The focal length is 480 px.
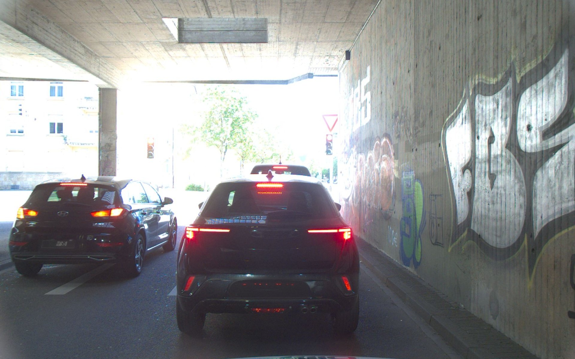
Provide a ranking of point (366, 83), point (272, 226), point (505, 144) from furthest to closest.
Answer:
point (366, 83) → point (505, 144) → point (272, 226)

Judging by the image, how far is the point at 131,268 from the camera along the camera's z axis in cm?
688

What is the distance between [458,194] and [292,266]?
264 centimetres

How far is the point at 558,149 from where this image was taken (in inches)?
149

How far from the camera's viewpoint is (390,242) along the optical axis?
357 inches

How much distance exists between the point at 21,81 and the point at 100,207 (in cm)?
1310

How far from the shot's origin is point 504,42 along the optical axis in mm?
4679

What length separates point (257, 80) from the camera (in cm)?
1754

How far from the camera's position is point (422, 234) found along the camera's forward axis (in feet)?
23.3

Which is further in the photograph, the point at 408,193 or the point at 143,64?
the point at 143,64

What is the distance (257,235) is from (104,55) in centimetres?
1125

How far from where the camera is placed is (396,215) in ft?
28.2

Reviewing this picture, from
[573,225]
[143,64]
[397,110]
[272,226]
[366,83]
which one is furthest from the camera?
[143,64]

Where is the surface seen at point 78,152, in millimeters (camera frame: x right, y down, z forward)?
(-20879, -2251, 47104)

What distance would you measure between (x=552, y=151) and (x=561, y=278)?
37.4 inches

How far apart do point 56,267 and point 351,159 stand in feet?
28.4

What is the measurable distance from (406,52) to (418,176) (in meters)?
2.07

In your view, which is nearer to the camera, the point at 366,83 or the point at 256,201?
the point at 256,201

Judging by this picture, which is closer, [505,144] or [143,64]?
[505,144]

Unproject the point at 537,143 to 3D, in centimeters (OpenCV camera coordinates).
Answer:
(208, -27, 410)

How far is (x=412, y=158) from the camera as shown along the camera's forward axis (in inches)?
301

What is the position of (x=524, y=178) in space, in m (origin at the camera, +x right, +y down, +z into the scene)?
(2.06, 0.02, 4.29)

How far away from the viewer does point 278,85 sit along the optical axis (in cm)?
1768
